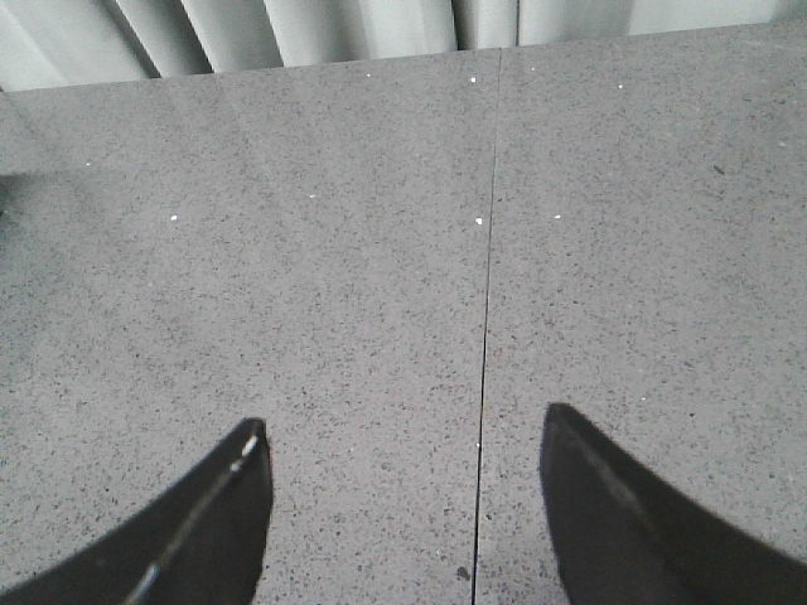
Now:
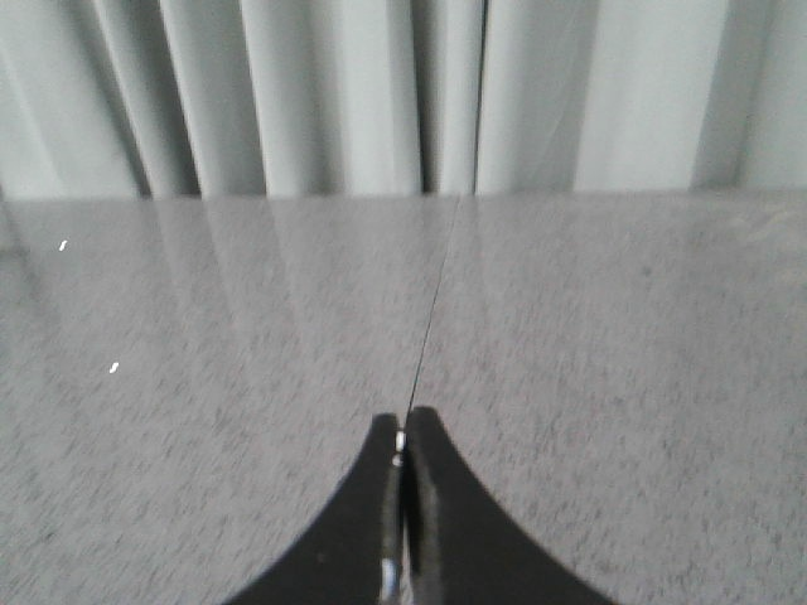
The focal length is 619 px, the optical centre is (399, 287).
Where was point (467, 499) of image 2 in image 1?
on the gripper
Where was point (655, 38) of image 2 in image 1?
out of view
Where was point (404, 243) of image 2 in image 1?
[447, 138]
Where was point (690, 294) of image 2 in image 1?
[767, 203]
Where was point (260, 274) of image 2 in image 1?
[302, 197]
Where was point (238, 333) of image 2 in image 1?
[299, 288]
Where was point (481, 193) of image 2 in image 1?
[524, 45]
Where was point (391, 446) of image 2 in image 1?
on the gripper
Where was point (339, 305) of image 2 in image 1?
[393, 242]
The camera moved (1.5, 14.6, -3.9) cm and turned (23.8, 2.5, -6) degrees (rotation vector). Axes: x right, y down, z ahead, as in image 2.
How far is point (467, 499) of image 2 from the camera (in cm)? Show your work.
Same point in image 1: it moves with the camera, so can't triangulate
Estimated depth ≈ 8.1 cm
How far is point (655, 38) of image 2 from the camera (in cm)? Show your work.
Same point in image 1: out of view, so can't triangulate
Estimated depth ≈ 60.7 cm
